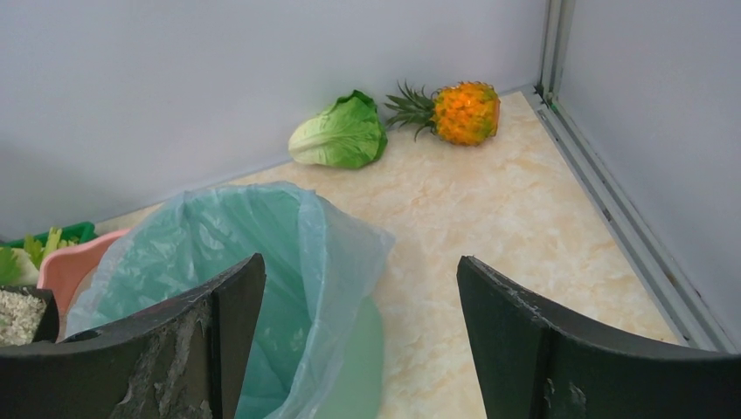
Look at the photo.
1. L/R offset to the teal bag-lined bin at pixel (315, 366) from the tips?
1.3 inches to the left
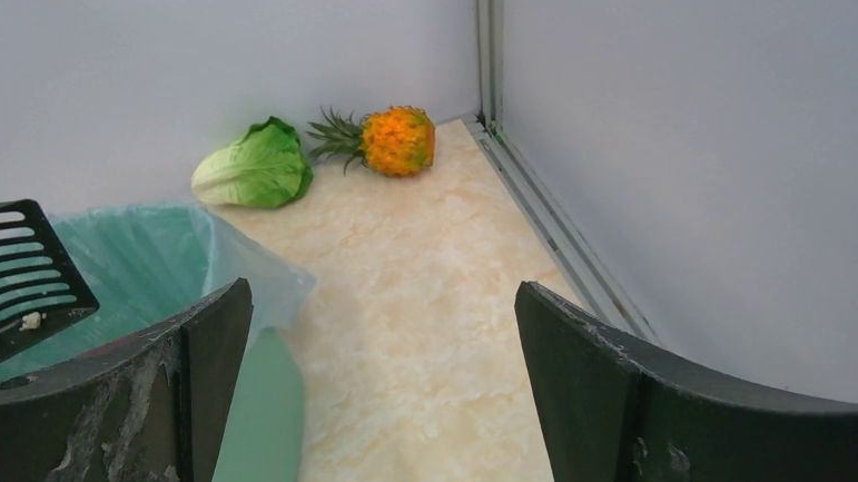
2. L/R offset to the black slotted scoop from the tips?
9.5 inches to the left
